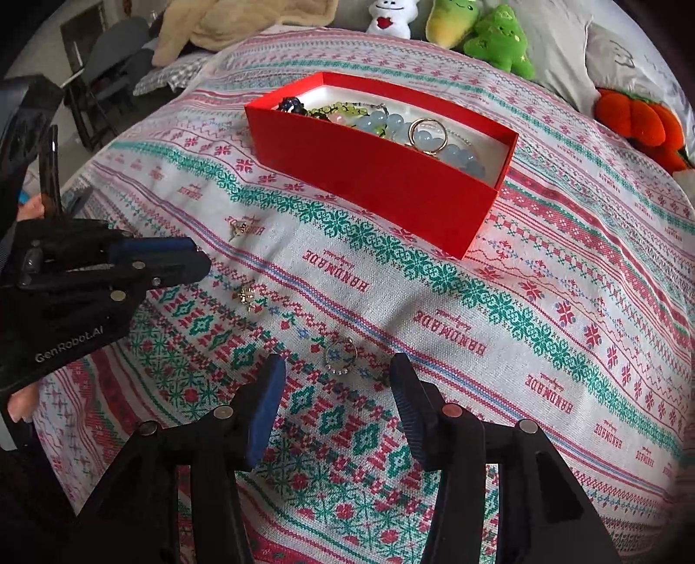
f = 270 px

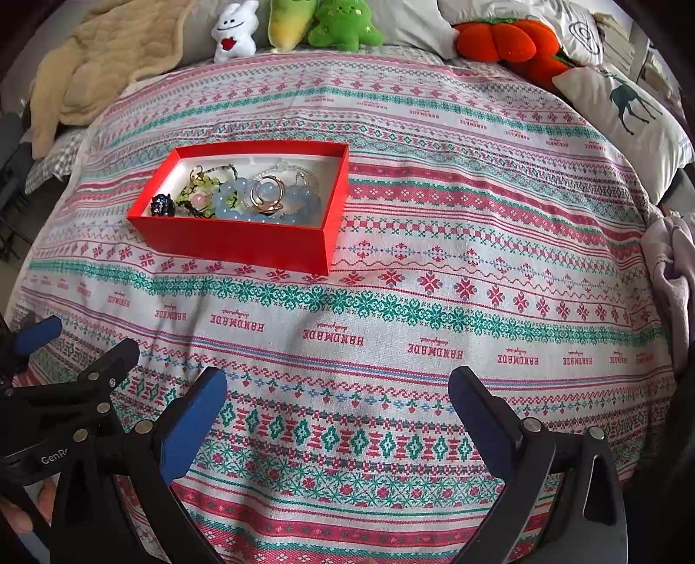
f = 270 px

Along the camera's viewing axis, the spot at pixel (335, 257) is 22 cm out.
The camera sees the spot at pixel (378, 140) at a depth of 27 cm.
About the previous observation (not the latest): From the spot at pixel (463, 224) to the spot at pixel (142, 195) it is 28 cm.
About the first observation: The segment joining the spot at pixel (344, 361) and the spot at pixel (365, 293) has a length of 4 cm.
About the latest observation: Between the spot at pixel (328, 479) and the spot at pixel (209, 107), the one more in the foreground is the spot at pixel (328, 479).
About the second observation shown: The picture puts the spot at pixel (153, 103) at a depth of 34 cm.
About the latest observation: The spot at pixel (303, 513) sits 12 cm from the camera.
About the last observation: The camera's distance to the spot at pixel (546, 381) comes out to 16 cm.
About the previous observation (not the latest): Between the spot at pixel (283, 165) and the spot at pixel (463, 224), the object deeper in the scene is the spot at pixel (283, 165).
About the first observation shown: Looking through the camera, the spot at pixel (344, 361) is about 13 cm away.
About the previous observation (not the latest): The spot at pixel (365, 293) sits 14 cm from the camera.
